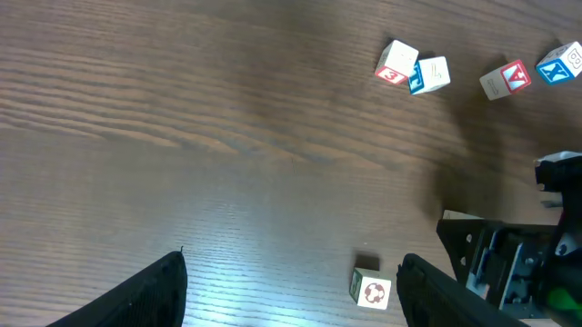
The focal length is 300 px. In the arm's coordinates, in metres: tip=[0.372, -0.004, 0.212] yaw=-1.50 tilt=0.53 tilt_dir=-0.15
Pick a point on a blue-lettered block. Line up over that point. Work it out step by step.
Blue-lettered block: at (555, 72)
Where the gripper would land: (265, 208)
Gap right in the image ~ 0.329 m
Gap up in the image ~ 0.157 m
Image right, in the arm's axes = (cos(yaw), sin(yaw)) = (cos(-1.50), sin(-1.50)) = (0.071, -0.997)
Image up, in the arm's axes = (-sin(yaw), cos(yaw)) = (0.997, 0.071)
Move = gap right * image right + gap up * image up = 0.329 * (0.071, -0.997) + 0.157 * (0.997, 0.071) = (0.180, -0.317) m
New position = tip + move = (0.372, -0.004) + (0.180, -0.317) = (0.552, -0.321) m
Distance to move = sqrt(0.180**2 + (-0.317)**2) = 0.365 m
Lined up before the move (within 0.02 m)? 0.365 >= 0.02, so no
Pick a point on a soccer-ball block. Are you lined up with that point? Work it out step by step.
Soccer-ball block: at (370, 285)
Where the gripper would land: (265, 208)
Gap right in the image ~ 0.103 m
Gap up in the image ~ -0.073 m
Image right, in the arm's axes = (cos(yaw), sin(yaw)) = (cos(-1.50), sin(-1.50)) = (0.071, -0.997)
Image up, in the arm's axes = (-sin(yaw), cos(yaw)) = (0.997, 0.071)
Move = gap right * image right + gap up * image up = 0.103 * (0.071, -0.997) + (-0.073) * (0.997, 0.071) = (-0.065, -0.108) m
New position = tip + move = (0.372, -0.004) + (-0.065, -0.108) = (0.307, -0.112) m
Distance to move = sqrt((-0.065)**2 + (-0.108)**2) = 0.126 m
Lined up (within 0.02 m)? 0.126 >= 0.02, so no
